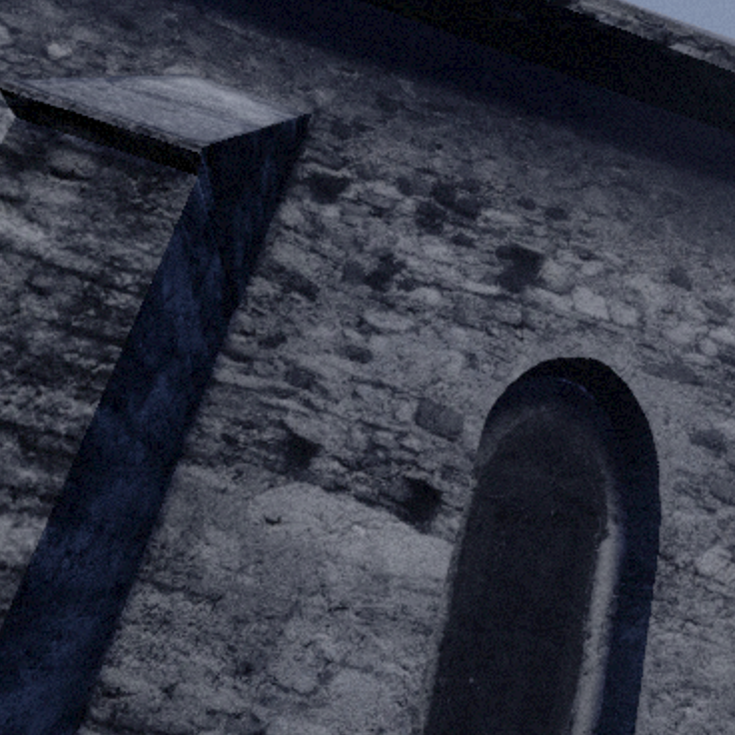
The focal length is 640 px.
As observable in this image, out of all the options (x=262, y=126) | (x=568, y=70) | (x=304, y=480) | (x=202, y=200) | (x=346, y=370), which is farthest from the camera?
(x=568, y=70)

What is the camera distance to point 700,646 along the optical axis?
121 inches

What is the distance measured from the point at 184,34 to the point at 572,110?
2.37 metres

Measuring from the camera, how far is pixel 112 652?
9.37 ft

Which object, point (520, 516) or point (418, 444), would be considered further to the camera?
point (520, 516)

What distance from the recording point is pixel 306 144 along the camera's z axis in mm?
3792

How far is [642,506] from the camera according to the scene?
348 cm

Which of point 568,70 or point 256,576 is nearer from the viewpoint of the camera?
point 256,576

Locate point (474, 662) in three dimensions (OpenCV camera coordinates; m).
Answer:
(0.58, 1.59, 3.31)

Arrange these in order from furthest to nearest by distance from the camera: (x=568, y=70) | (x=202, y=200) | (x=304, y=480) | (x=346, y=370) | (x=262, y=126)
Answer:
1. (x=568, y=70)
2. (x=346, y=370)
3. (x=304, y=480)
4. (x=262, y=126)
5. (x=202, y=200)

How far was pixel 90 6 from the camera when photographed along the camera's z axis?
3947mm

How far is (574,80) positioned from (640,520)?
2.78 metres

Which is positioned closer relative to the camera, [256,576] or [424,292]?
[256,576]

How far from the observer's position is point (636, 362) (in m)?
3.54

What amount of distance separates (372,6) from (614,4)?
1463 mm

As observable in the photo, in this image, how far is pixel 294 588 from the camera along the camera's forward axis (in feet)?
9.86

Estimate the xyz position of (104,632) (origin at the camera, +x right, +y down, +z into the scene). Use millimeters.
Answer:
(-1107, 1131, 2731)

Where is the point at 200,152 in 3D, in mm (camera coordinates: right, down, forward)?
(-551, -714, 2249)

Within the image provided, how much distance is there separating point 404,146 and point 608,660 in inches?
124

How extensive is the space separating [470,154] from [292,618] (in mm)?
2786

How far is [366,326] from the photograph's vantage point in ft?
11.4

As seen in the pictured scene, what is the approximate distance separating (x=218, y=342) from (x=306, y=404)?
54 cm

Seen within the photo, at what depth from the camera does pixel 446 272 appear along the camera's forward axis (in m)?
3.61
